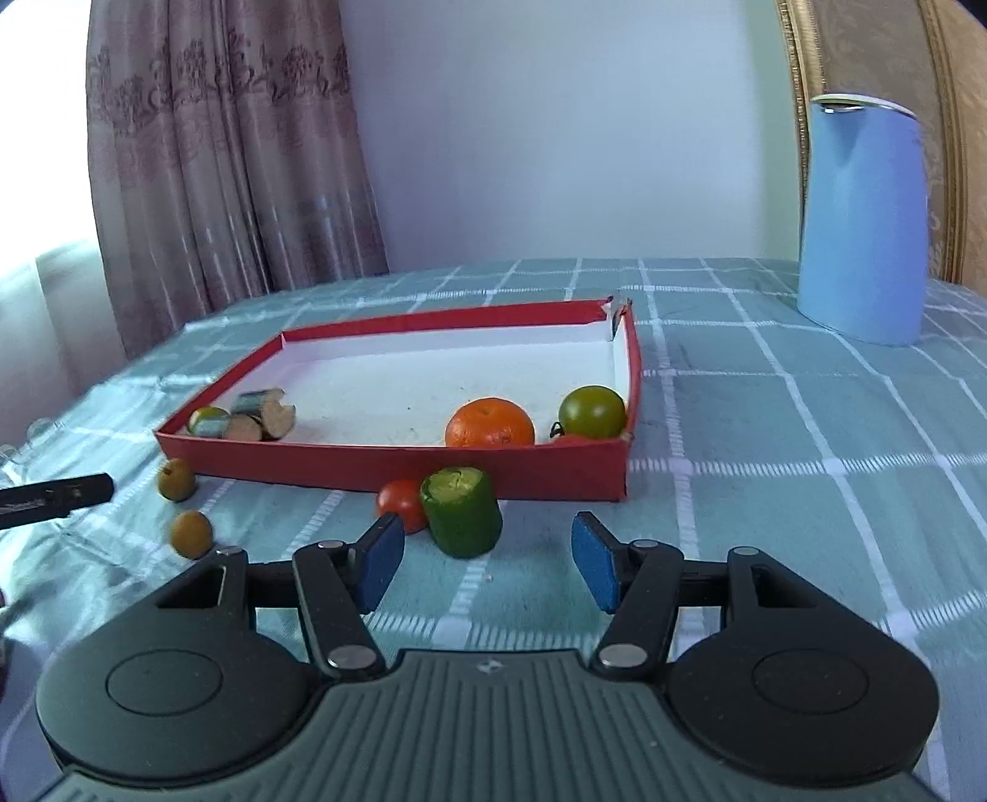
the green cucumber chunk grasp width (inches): 1.2
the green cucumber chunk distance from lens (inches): 7.3
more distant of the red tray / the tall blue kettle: tall blue kettle
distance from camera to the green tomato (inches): 8.9
